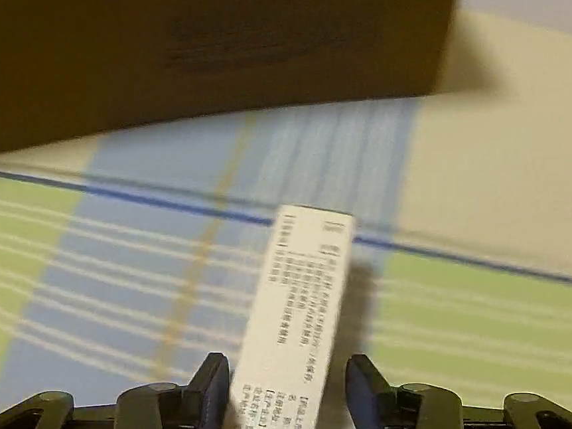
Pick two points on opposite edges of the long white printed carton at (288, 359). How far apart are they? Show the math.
True size ≈ 2.3 cm
Opposite edges: (240, 348), (329, 369)
Size in the image = √((329 − 240)² + (369 − 348)²) = 91 px
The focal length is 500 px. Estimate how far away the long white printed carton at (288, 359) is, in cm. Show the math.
Depth = focal length × true size ÷ size in the image = 500 × 2.3 ÷ 91 = 12.6 cm
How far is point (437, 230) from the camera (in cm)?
20.1
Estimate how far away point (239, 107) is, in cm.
23.3
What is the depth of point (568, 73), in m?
0.242
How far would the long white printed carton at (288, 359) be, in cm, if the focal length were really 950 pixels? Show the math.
Depth = focal length × true size ÷ size in the image = 950 × 2.3 ÷ 91 = 24.0 cm
